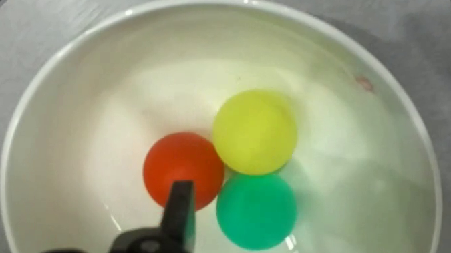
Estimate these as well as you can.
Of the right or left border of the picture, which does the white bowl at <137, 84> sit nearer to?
left
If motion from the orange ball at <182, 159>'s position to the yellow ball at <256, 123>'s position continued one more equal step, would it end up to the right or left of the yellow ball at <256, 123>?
right
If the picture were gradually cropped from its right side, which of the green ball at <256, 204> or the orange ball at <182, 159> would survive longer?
the orange ball
